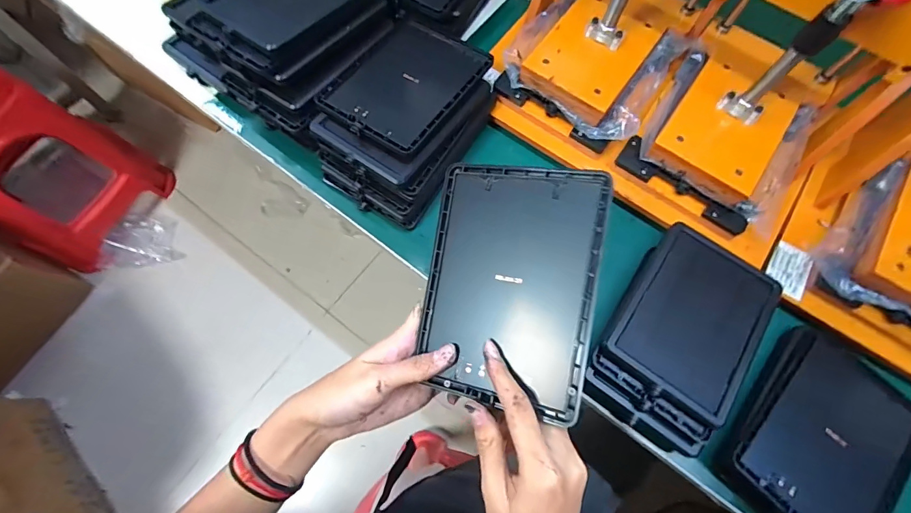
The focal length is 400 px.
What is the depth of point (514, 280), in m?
0.276
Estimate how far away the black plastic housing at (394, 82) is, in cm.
41.6
